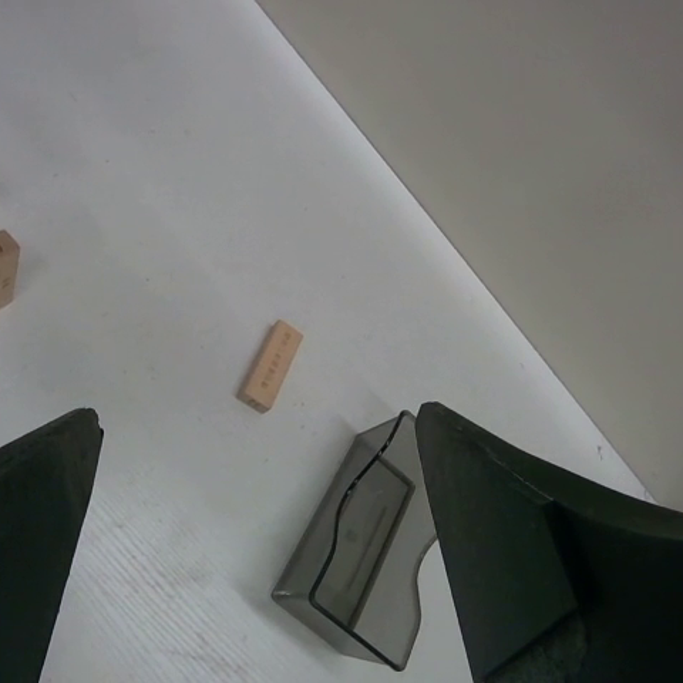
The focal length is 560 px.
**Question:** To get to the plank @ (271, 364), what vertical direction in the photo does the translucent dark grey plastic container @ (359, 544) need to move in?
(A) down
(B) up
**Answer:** (B) up

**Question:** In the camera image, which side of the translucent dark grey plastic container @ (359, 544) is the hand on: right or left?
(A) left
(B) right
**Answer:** (A) left

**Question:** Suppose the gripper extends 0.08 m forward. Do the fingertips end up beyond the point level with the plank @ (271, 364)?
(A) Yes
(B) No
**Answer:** (B) No

